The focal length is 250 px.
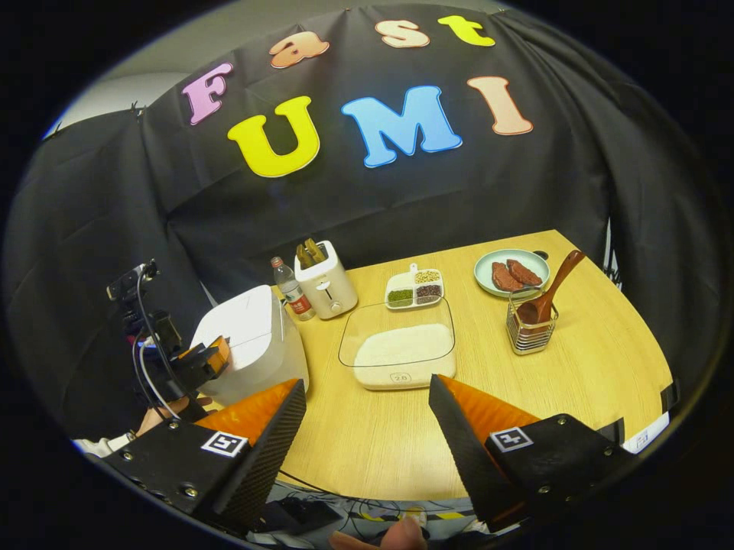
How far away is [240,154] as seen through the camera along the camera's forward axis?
0.693m

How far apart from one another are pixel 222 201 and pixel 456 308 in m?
0.906

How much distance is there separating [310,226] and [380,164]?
14.05 inches

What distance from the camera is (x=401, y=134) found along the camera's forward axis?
687 millimetres

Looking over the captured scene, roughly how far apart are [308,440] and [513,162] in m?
1.081

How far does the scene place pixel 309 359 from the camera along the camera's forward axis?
0.556 meters

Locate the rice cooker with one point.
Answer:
(252,336)

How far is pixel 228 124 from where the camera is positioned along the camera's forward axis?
2.027 feet

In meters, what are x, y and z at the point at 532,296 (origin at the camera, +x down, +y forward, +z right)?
(0.053, 0.475, 0.386)

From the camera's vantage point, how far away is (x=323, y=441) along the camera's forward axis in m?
0.344

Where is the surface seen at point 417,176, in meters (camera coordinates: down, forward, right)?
(-0.381, 0.764, 0.171)

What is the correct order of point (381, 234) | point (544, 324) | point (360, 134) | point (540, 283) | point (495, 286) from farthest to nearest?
1. point (381, 234)
2. point (360, 134)
3. point (495, 286)
4. point (540, 283)
5. point (544, 324)

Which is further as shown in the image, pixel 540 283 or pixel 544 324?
pixel 540 283

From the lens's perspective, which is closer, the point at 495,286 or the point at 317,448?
the point at 317,448

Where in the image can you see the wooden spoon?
(550, 286)

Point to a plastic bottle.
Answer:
(290, 289)

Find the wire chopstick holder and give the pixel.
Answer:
(530,328)

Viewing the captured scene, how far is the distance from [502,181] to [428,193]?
0.289 metres

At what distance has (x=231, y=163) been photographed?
70.6 centimetres

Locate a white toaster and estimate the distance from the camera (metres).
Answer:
[326,286], 0.608 metres

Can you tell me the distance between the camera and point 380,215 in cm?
85.0

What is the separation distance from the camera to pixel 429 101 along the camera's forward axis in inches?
23.84
